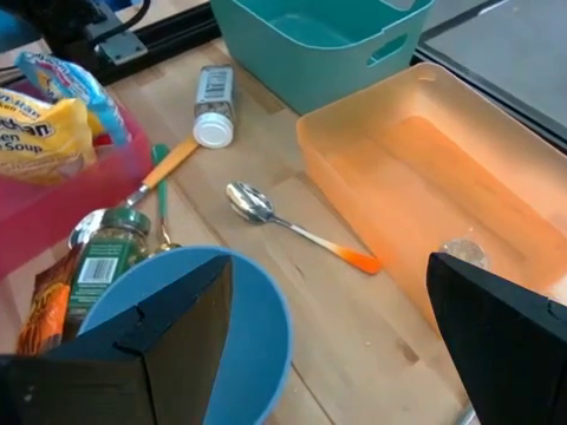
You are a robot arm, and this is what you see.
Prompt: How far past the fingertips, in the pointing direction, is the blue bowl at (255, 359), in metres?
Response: About 0.143 metres.

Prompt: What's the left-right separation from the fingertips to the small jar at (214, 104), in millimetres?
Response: 113 millimetres to the left.

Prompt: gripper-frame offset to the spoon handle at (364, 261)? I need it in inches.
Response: 1.8 inches to the right, then 4.7 inches down, then 8.9 inches forward.

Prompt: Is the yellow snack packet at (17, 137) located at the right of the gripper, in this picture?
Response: No.

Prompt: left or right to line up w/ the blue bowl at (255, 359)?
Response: Left.

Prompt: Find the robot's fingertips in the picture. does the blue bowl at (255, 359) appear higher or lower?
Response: Lower.

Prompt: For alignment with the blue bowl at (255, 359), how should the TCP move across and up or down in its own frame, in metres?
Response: 0.048 metres to the left, then 0.159 metres down.

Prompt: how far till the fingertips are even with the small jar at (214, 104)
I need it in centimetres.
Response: About 36.0 centimetres.

